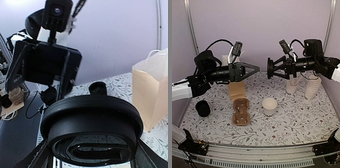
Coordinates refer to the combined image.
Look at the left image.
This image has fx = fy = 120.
Query: Which would the camera see as farther away: the spot at (23,57) or the spot at (89,147)?
Result: The spot at (23,57).
Query: does the camera sit more than 120 millimetres from the lid at (91,129)
(yes/no)
Result: no
Query: What's the camera depth reading for the spot at (137,97)?
Result: 392 millimetres.
Query: How far away does the spot at (146,162) sit from the point where this was shot?
Result: It's about 59 millimetres away.
Query: How far away from the viewer does the spot at (70,57) sit?
Result: Estimated at 162 millimetres.
Query: Estimate how far the spot at (137,97) lies from the lid at (91,129) in the physical scene.
Result: roughly 379 millimetres
Query: Is the spot at (63,7) located more distant from the camera compared to the spot at (77,29)? (yes/no)
Result: no
